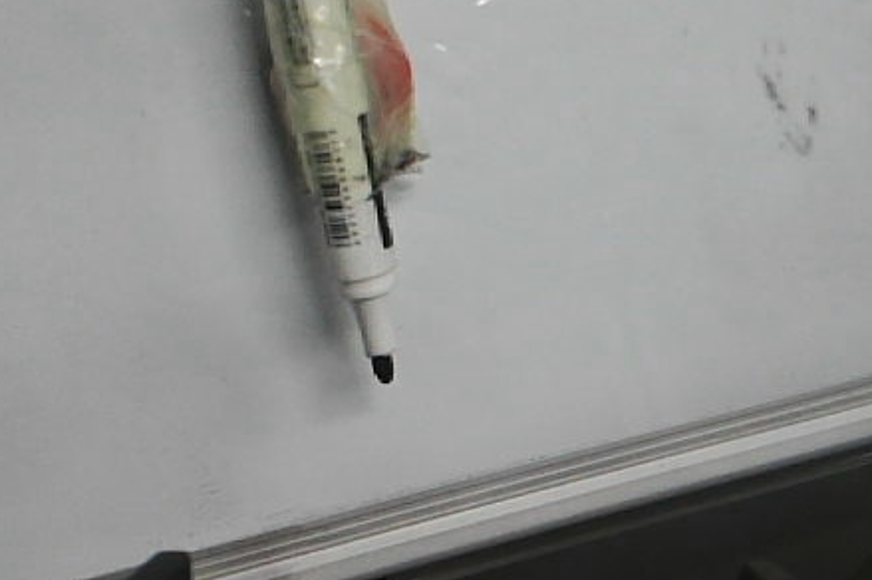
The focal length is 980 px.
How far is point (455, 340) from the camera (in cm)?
23.9
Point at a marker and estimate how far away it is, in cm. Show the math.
Position in the image: (316, 68)
Endpoints: (298, 152), (370, 136)
Apparent size = sqrt((370 - 298)^2 + (152 - 136)^2) = 74 px
Real size ≈ 1.4 cm
Distance = focal length * real size / apparent size = 980 * 1.4 / 74 = 18.5 cm
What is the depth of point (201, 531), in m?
0.237
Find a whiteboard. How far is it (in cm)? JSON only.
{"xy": [763, 157], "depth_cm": 24.5}
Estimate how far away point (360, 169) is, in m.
0.194
